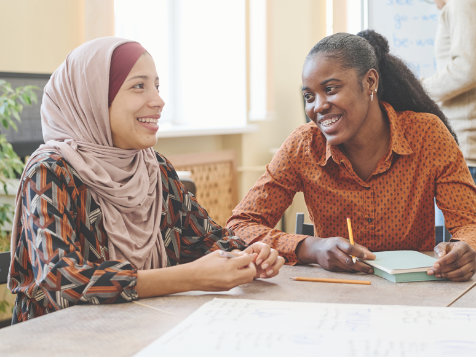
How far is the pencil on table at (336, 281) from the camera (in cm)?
115.0
